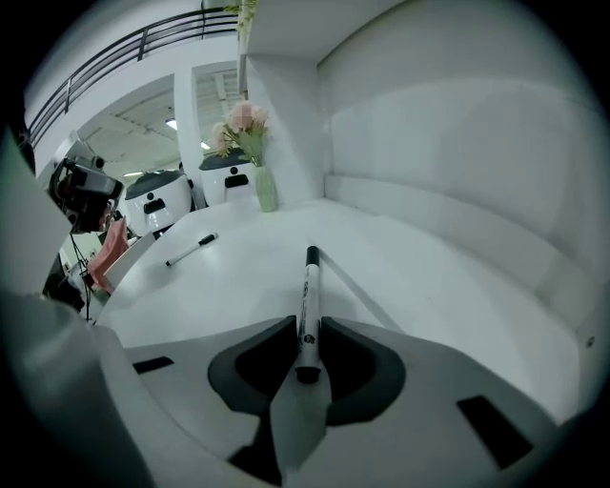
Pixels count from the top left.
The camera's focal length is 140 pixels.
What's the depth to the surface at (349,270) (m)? 0.164 metres.
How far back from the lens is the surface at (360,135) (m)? 0.307 metres.
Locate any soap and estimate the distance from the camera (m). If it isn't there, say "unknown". unknown
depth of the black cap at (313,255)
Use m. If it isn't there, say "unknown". 0.174 metres.
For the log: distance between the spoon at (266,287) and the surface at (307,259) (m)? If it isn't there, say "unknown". unknown
